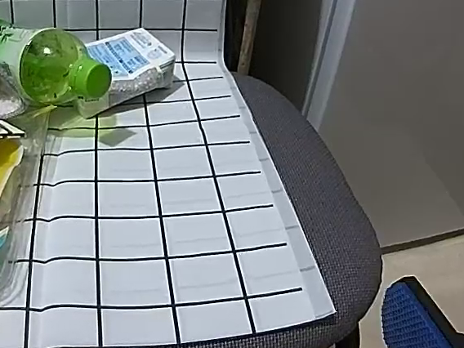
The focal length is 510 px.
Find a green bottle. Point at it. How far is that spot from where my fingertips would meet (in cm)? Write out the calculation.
Where the fingertips would meet: pixel (183, 283), depth ≈ 12.9 cm
Green bottle: pixel (50, 62), depth ≈ 39.9 cm
Forward = object depth - fingertip depth = 39.9 - 12.9 = 27.0 cm
Right of the fingertips ≈ -10.6 cm
Down from the fingertips ≈ -10.3 cm
Straight-line distance = √(forward² + right² + down²) = √(27.0² + (-10.6)² + (-10.3)²) = 30.8 cm
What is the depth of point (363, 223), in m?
0.378
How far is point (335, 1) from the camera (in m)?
0.586
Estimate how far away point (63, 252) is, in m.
0.336
